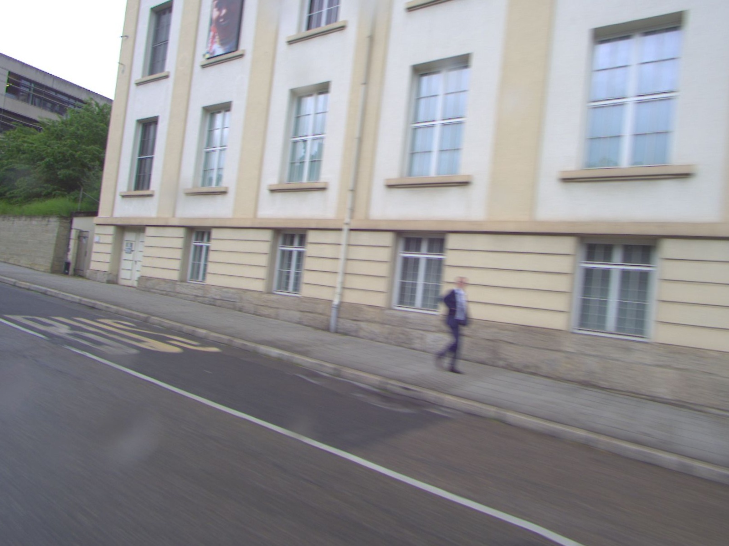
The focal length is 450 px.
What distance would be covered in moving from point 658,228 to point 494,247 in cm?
323

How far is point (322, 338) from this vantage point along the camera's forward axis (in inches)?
435

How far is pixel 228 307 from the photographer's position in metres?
15.1

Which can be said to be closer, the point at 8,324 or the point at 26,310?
the point at 8,324

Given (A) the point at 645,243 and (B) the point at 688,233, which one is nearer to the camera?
(B) the point at 688,233

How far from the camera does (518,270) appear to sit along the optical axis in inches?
387

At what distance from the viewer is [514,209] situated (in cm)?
1004

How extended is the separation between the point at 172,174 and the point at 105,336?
1084 centimetres

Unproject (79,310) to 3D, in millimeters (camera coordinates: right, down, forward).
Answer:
(-7299, 945, 11996)

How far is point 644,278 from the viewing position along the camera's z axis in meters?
8.79

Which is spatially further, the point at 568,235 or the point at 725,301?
the point at 568,235

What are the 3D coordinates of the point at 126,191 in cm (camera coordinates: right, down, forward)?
(-1007, -334, 1989)

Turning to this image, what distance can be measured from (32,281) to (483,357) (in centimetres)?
1616

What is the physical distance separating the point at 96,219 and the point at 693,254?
2204cm

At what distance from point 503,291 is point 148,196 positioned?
15155 millimetres

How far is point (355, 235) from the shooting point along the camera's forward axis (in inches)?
491

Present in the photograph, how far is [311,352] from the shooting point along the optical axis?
894 centimetres

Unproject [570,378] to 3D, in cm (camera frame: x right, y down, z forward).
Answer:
(418, 207, 883)

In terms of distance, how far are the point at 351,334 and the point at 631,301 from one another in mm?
6722

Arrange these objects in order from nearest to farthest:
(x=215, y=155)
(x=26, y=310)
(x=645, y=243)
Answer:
(x=645, y=243), (x=26, y=310), (x=215, y=155)

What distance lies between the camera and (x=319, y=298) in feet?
42.6

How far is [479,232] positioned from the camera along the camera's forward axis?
34.1 feet

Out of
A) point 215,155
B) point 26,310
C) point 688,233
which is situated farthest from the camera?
point 215,155
